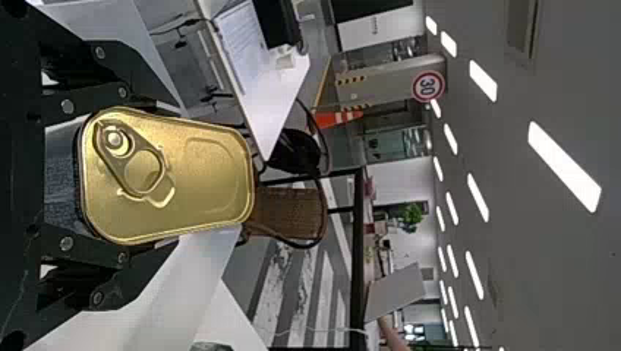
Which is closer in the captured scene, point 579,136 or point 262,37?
point 262,37

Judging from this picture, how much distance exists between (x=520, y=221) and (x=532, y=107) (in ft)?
5.477

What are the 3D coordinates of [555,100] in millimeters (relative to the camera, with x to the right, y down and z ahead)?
(2434, -739, 3119)

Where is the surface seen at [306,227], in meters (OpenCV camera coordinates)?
(-0.021, 0.275, 1.637)

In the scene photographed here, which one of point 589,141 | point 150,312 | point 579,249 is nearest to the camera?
point 150,312

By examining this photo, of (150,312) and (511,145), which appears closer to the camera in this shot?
(150,312)

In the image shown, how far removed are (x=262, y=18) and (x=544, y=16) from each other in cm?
328.0

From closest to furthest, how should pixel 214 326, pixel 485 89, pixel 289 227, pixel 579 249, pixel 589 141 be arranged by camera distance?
pixel 214 326 < pixel 289 227 < pixel 589 141 < pixel 579 249 < pixel 485 89

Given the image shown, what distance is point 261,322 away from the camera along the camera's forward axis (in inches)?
97.91

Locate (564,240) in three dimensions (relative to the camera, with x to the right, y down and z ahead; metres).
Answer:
(2.715, 0.712, 3.358)

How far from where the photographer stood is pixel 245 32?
1.092 metres

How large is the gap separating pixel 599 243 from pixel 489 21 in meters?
3.251

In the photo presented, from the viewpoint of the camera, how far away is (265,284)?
2.646 m

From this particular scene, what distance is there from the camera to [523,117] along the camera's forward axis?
3.840 meters

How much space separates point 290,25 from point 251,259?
1791 mm

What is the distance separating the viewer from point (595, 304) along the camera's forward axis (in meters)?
3.008

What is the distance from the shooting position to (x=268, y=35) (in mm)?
1251

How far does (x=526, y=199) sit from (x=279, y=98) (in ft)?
13.416

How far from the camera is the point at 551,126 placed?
3269mm

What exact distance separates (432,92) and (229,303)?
4.756 m

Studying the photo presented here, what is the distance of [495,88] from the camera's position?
4591 millimetres

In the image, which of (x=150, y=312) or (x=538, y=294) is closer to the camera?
(x=150, y=312)

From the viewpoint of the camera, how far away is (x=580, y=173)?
2.891 metres
